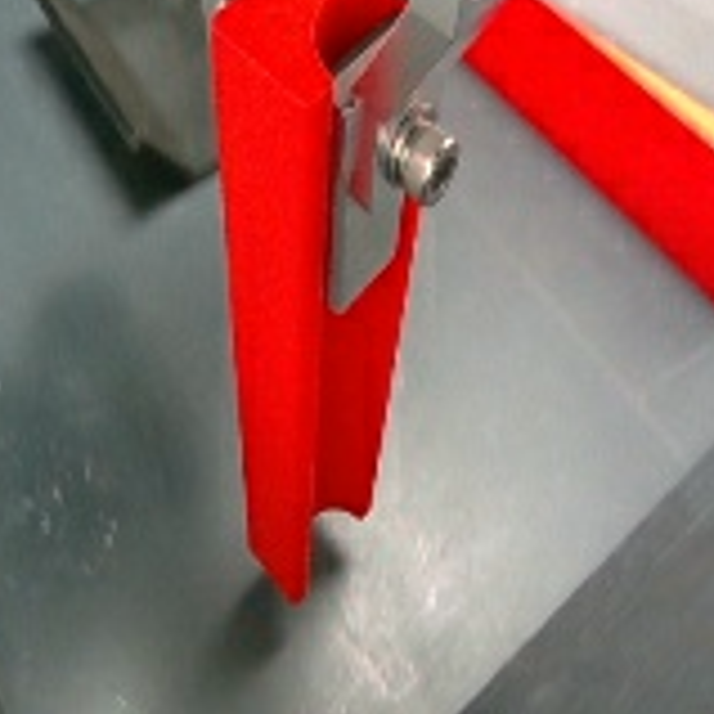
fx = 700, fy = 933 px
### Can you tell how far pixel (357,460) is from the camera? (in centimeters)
~22.6 cm

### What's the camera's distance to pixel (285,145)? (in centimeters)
~12.6 cm

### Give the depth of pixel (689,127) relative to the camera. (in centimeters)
~30.8 cm

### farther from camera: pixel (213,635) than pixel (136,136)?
no

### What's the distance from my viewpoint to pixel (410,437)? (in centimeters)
~28.2 cm

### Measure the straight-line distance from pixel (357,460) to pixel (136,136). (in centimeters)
~14.5 cm

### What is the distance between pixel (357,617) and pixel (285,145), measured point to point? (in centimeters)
~15.7 cm

